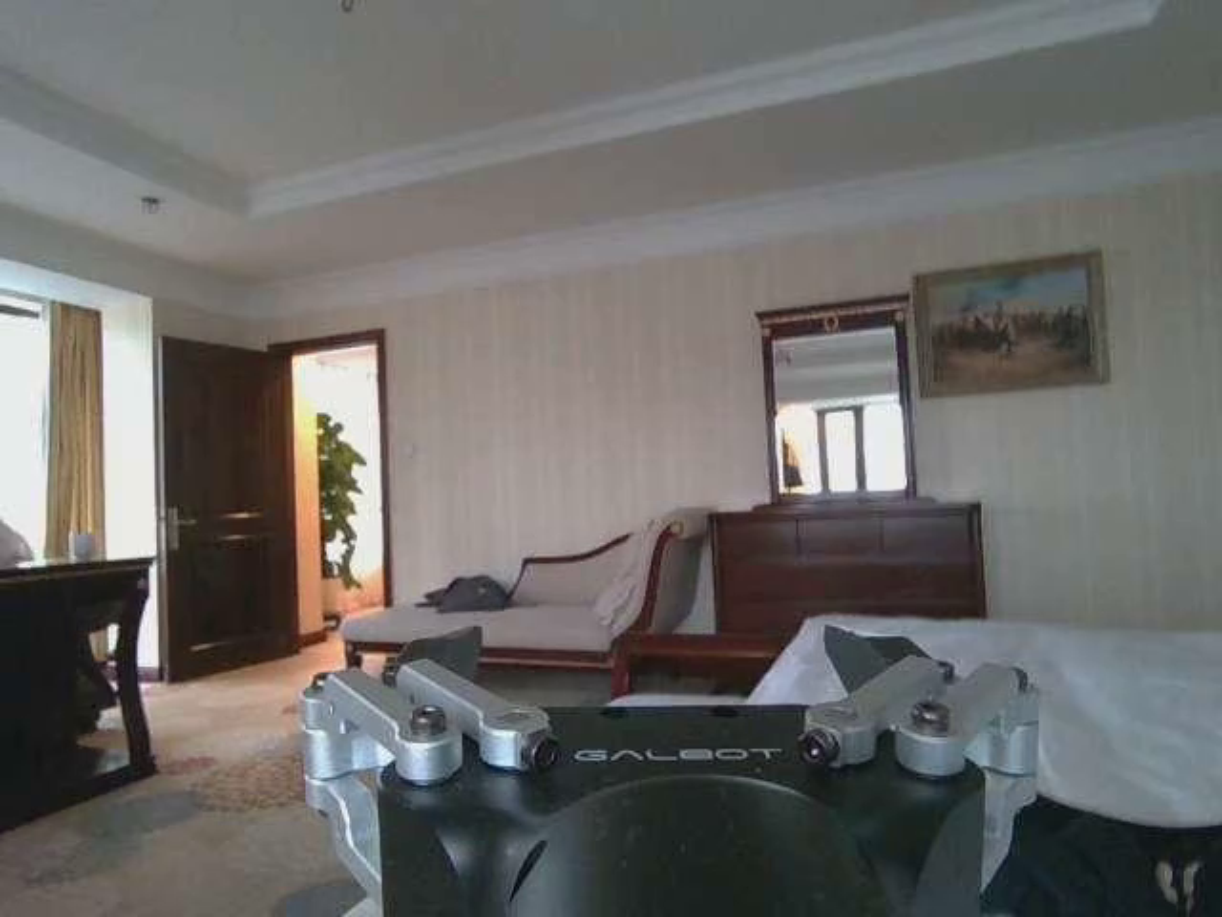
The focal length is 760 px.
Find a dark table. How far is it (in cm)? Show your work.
Location: (58, 650)
Edge pixels: (78, 562), (78, 801)
Apparent span = 801 - 562 = 239 px
Actual span ~ 79.8 cm
Depth = focal length * actual span / apparent span = 760 * 79.8 / 239 = 253.8 cm
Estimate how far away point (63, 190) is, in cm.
340.5
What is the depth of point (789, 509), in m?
3.40
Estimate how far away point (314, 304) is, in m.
4.84
